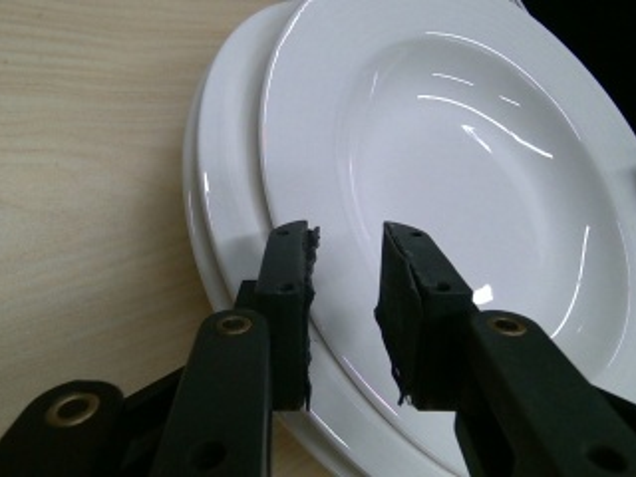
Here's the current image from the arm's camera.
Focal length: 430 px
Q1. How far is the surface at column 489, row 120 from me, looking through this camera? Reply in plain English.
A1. Depth: 8.8 inches.

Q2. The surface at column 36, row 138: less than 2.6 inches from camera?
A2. No.

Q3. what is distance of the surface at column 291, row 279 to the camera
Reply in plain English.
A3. 3.2 inches, roughly.

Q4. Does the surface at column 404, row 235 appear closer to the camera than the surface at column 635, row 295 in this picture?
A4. Yes.

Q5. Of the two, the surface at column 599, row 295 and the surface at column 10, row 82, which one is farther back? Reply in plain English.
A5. The surface at column 599, row 295.

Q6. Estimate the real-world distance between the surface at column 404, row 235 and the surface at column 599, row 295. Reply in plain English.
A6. Close to 6.1 inches.

